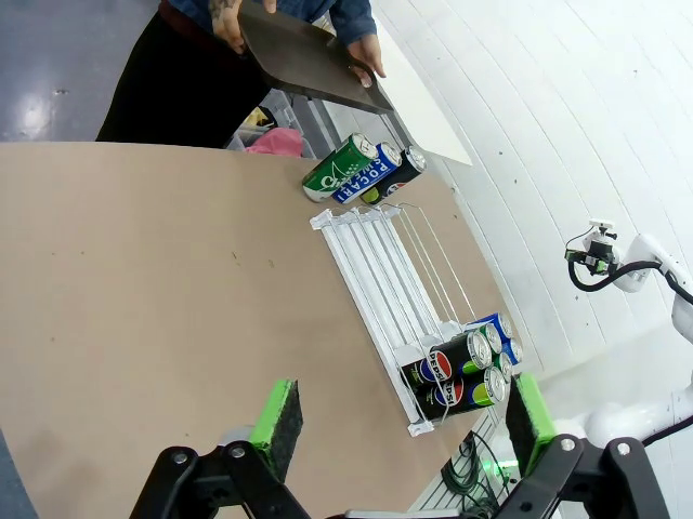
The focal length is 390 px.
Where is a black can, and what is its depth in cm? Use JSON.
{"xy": [413, 167], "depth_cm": 68.9}
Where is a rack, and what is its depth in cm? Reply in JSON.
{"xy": [403, 300], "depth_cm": 69.7}
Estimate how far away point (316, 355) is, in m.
0.51
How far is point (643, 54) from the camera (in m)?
1.29
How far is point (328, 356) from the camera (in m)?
0.52
